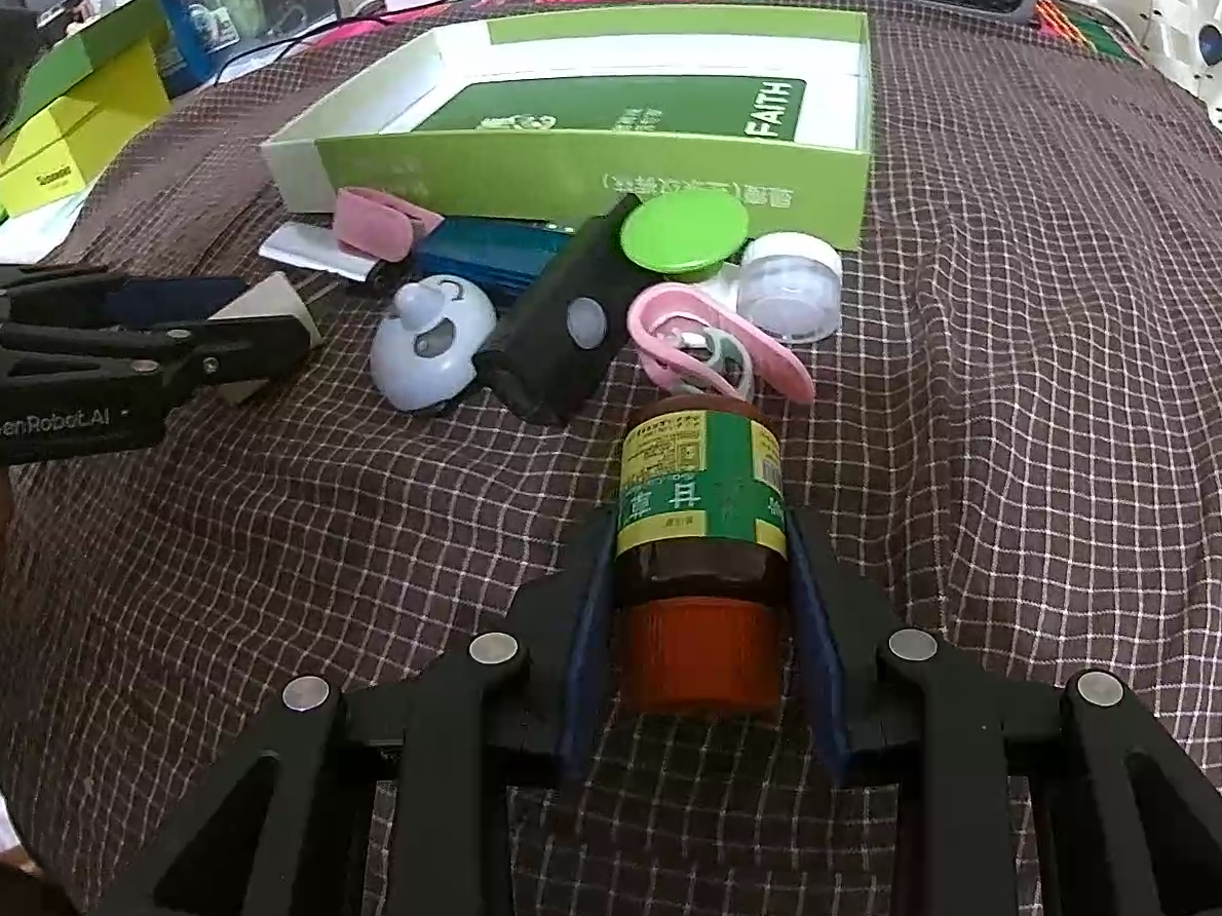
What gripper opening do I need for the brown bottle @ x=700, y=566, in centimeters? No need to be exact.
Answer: Looks like 3 centimeters.
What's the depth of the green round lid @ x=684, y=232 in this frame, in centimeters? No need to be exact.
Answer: That's 16 centimeters.
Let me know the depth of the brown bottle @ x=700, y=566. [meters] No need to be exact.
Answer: 0.10 meters.
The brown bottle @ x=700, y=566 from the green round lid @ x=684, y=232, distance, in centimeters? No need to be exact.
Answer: approx 9 centimeters
